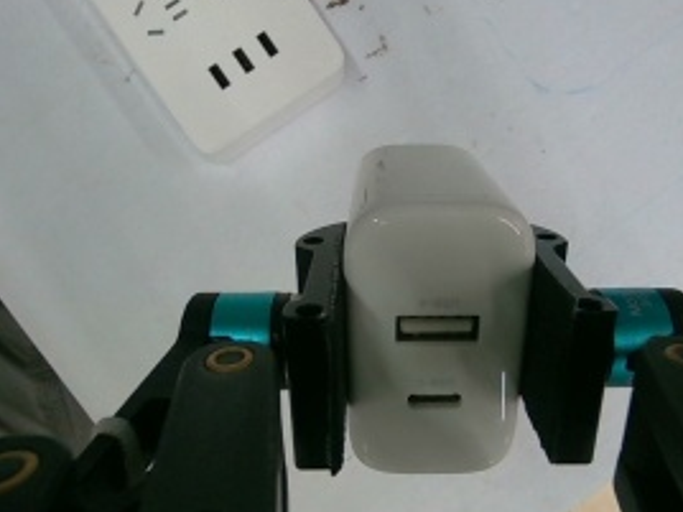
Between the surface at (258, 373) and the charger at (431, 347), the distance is 37 millimetres.
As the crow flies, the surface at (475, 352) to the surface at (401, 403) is 17 millimetres.
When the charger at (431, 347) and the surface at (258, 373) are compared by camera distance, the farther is the charger at (431, 347).
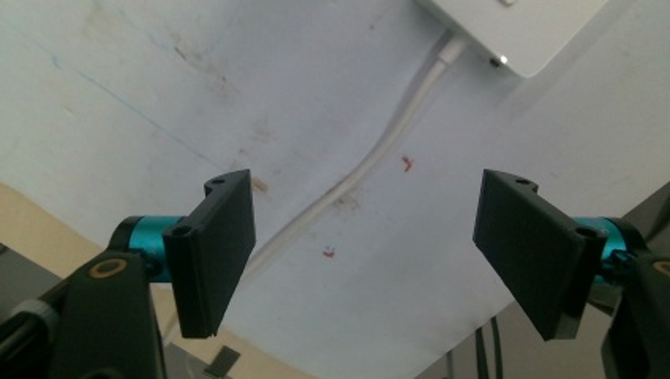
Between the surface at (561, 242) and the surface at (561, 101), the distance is 188 millimetres.
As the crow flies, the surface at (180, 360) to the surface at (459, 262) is 279 millimetres.
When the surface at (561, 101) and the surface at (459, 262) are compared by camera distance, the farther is the surface at (459, 262).
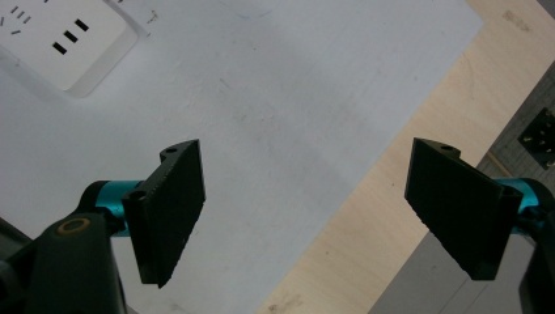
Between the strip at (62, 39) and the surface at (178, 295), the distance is 266 millimetres.
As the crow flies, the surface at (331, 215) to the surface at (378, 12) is 236 millimetres.
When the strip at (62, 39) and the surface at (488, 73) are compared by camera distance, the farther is the surface at (488, 73).
